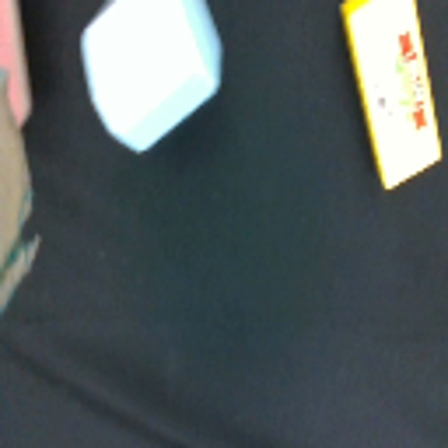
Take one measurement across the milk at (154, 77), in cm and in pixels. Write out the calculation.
Real span ≈ 6.7 cm
Opposite edges: (89, 77), (218, 77)
Apparent span = 218 − 89 = 129 px
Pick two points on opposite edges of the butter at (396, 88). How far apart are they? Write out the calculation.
Real span ≈ 4.1 cm
Opposite edges: (361, 96), (430, 82)
Apparent span = √((430 − 361)² + (96 − 82)²) = 70 px
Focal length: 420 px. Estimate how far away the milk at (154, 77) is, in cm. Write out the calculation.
Distance = focal length × real span ÷ apparent span = 420 × 6.7 ÷ 129 = 21.8 cm
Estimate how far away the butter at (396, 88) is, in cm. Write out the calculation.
Distance = focal length × real span ÷ apparent span = 420 × 4.1 ÷ 70 = 24.6 cm
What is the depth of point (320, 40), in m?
0.272
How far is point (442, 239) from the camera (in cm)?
32.2
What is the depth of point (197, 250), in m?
0.322
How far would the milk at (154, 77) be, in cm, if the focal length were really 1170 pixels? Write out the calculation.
Distance = focal length × real span ÷ apparent span = 1170 × 6.7 ÷ 129 = 60.8 cm
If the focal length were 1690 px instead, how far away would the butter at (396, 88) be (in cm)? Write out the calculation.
Distance = focal length × real span ÷ apparent span = 1690 × 4.1 ÷ 70 = 99.0 cm
